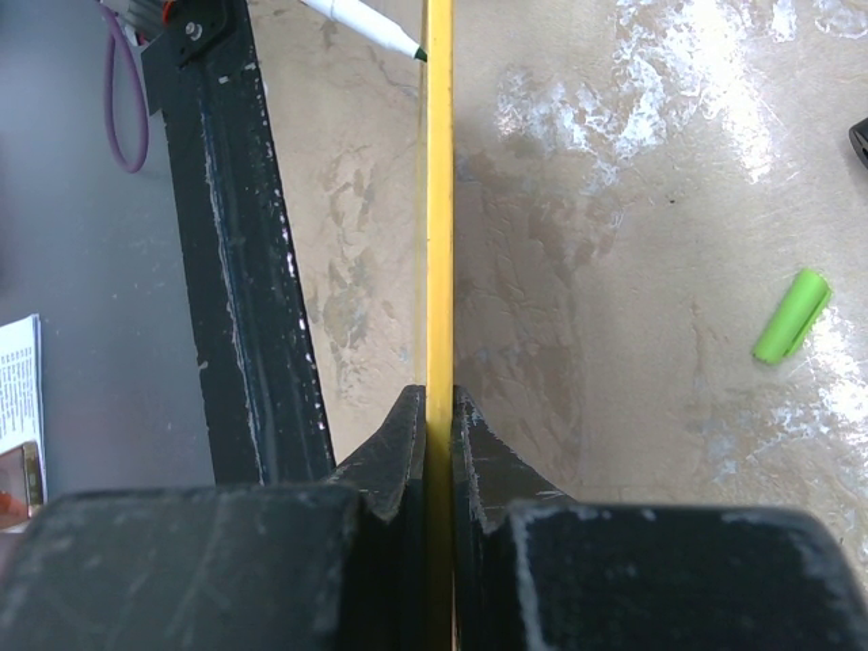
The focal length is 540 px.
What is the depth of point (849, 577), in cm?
3.1
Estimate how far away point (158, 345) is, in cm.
44.7
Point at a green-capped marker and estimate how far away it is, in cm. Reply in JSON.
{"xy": [809, 294], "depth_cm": 22.0}
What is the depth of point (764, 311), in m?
0.236
